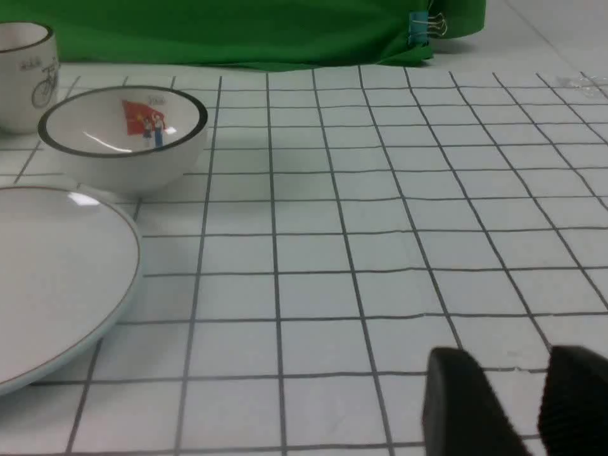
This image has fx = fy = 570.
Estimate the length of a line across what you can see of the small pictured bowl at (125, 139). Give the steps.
True size ≈ 10.7 cm
Edge pixels: (42, 140), (206, 140)
Size in pixels = 206 - 42 = 164 px
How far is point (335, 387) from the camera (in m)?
0.296
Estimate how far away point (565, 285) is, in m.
0.366
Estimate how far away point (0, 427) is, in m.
0.270
